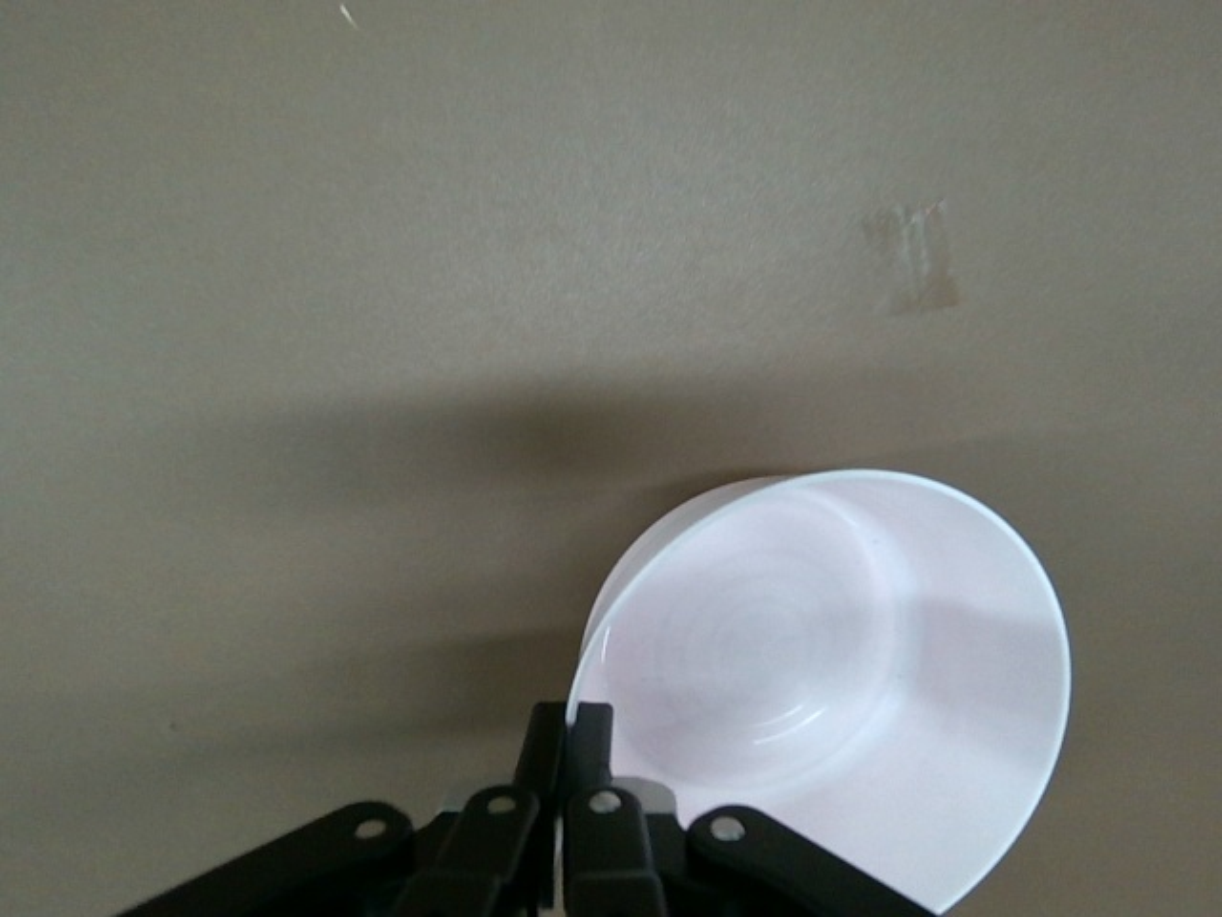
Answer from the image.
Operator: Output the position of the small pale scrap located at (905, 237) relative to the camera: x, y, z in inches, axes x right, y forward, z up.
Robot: (3.1, 7.8, 2.4)
